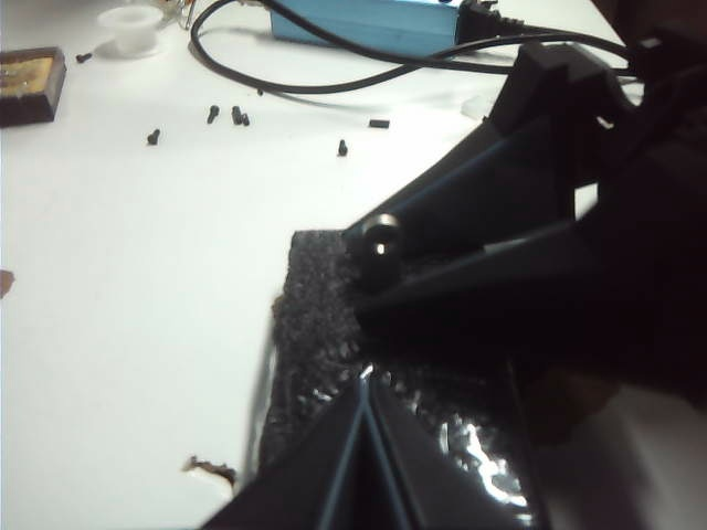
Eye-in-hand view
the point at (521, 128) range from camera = 12.9 cm
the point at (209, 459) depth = 15.4 cm
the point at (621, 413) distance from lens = 16.9 cm
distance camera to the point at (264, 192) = 24.0 cm
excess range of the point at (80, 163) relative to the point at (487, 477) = 14.7 cm
